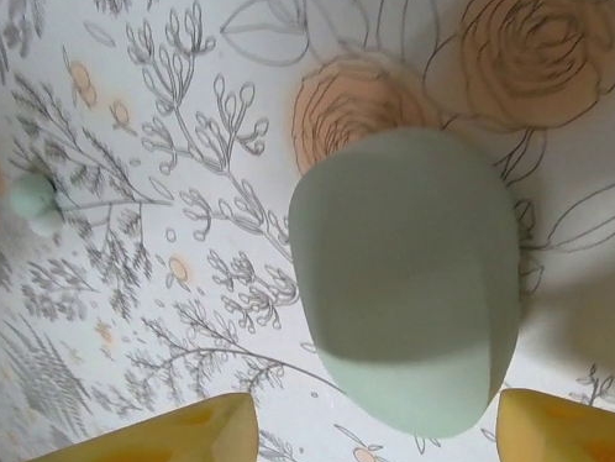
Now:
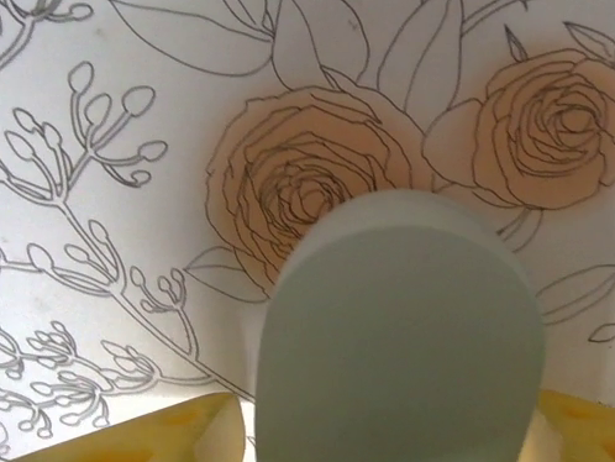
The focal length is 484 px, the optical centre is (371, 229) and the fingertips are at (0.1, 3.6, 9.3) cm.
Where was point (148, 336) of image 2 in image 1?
[287, 262]
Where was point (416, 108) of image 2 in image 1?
[411, 56]
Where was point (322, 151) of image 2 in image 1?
[355, 108]
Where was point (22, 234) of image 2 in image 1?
[215, 194]
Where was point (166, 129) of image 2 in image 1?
[264, 110]
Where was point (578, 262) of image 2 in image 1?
[597, 180]
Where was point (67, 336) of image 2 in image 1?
[248, 262]
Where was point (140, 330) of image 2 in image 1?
[282, 257]
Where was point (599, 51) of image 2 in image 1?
out of view
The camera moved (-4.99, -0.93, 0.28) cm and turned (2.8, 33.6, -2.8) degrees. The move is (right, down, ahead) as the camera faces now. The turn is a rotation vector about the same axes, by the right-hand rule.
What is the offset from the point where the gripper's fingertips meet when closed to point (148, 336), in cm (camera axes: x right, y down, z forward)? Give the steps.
In image 1: (287, 262)
Lens distortion: small
Corrected for the turn = (287, 262) rotated by (-2.8, -33.6, 2.8) degrees = (-92, 288)
Shift in x = -92 - 148 = -240 px
Pixels from centre = -92 - 371 = -463 px
Depth = (focal length * move right - pixels from centre * move ahead) / shift = (484 * (-4.99) - (-463) * 0.28) / (-240) = (-2415.16 - (-129.64)) / (-240) = -2285.52 / (-240) = 9.5 cm
Right of the camera = (x - centre x) * depth / focal length = (148 - 371) * 9.5 / 484 = -4.4 cm
Down from the camera = (y - centre y) * depth / focal length = (336 - 229) * 9.5 / 484 = 2.1 cm
Offset = (right, down, depth) - fingertips = (-4.4, 2.1, 9.5) - (0.1, 3.6, 9.3) = (-4.5, -1.5, 0.2) cm
Between the fingers? maybe
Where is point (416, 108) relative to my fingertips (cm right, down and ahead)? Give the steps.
In image 1: (411, 56)
Lens distortion: small
Corrected for the turn = (411, 56) rotated by (-2.8, -33.6, 2.8) degrees = (116, 57)
Shift in x = 116 - 416 = -300 px
Pixels from centre = 116 - 371 = -255 px
Depth = (focal length * move right - pixels from centre * move ahead) / shift = (484 * (-4.99) - (-255) * 0.28) / (-300) = (-2415.16 - (-71.4)) / (-300) = -2343.76 / (-300) = 7.8 cm
Right of the camera = (x - centre x) * depth / focal length = (416 - 371) * 7.8 / 484 = 0.7 cm
Down from the camera = (y - centre y) * depth / focal length = (108 - 229) * 7.8 / 484 = -1.9 cm
Offset = (right, down, depth) - fingertips = (0.7, -1.9, 7.8) - (0.1, 3.6, 9.3) = (0.6, -5.5, -1.5) cm
Between the fingers? no
